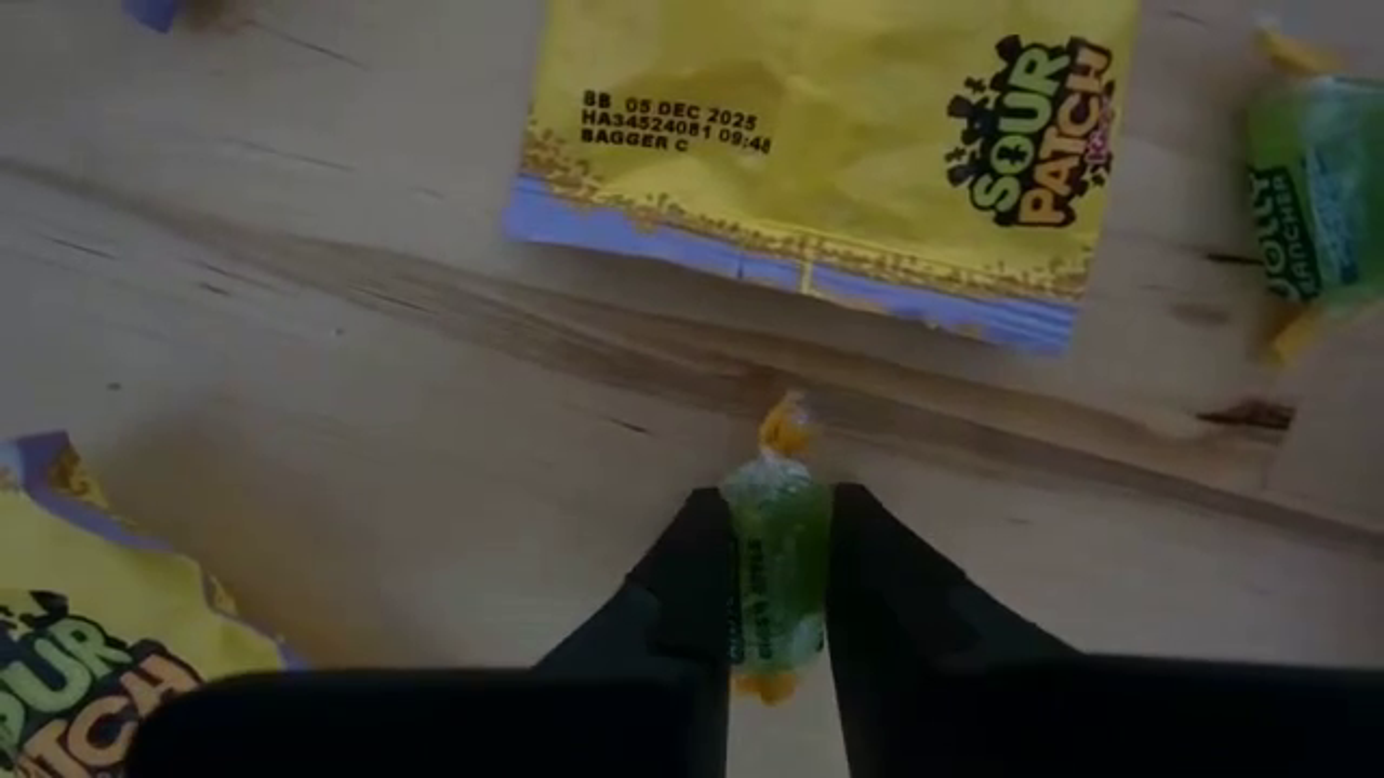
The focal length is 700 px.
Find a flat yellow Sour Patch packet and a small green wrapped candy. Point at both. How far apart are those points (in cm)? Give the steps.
Flat yellow Sour Patch packet: at (833, 130), depth ≈ 8.9 cm
Small green wrapped candy: at (773, 567), depth ≈ 9.4 cm
Gap in the image plane ≈ 5.7 cm
Depth gap = 9.4 - 8.9 = 0.5 cm
Total distance = √(gap in the image plane² + depth gap²) = √(5.7² + 0.5²) = 5.7 cm
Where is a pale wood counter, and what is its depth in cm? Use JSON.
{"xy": [390, 411], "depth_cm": 10.2}
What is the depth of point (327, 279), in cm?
9.8
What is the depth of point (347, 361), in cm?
10.0
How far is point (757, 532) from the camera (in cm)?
9.4
